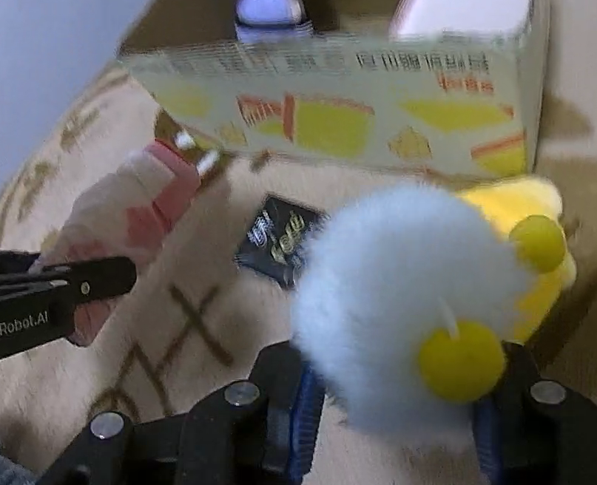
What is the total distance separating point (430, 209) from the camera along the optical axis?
0.295 feet

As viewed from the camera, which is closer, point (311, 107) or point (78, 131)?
point (311, 107)

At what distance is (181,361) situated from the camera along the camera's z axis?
10.78 inches

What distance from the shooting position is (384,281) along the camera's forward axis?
0.275ft

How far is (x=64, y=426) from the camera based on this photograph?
0.292 meters

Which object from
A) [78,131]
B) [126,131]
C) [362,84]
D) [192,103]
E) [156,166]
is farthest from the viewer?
[78,131]

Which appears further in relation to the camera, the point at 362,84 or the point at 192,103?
the point at 192,103

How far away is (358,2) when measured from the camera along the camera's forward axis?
0.322m

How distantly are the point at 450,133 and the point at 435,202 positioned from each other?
0.441 ft

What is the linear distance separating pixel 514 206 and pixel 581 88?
0.389 ft

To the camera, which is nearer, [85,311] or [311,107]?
[85,311]

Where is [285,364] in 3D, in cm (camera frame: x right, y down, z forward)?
(-0.3, 2.5, 9.1)

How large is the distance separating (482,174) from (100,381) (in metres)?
0.286

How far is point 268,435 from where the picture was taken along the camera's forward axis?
7.6cm

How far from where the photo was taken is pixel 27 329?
0.129 m

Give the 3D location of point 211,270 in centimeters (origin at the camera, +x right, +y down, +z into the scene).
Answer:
(-5.7, 1.9, 29.6)

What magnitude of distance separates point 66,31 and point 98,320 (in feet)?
3.946

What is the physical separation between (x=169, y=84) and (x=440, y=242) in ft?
0.765

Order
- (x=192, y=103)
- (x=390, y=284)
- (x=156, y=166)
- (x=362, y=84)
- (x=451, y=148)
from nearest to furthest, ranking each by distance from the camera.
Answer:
1. (x=390, y=284)
2. (x=362, y=84)
3. (x=451, y=148)
4. (x=156, y=166)
5. (x=192, y=103)

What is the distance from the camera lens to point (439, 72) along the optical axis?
0.170m

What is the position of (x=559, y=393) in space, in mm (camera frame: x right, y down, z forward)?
(45, 29, 69)

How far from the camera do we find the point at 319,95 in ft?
0.726

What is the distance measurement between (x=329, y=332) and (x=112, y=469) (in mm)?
48
